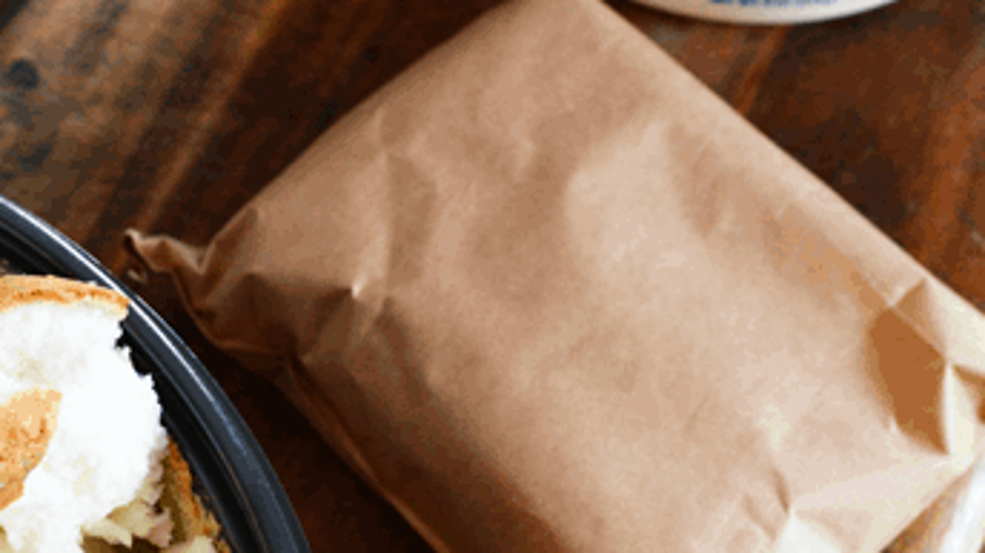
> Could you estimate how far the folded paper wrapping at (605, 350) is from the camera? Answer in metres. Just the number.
0.421
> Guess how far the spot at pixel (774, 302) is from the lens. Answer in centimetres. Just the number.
42.8
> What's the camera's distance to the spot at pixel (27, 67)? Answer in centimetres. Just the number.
45.7
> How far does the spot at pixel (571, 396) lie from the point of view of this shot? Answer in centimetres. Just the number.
41.8
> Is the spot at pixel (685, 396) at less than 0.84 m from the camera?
Yes.
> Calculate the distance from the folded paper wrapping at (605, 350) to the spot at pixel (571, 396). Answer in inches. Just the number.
0.3
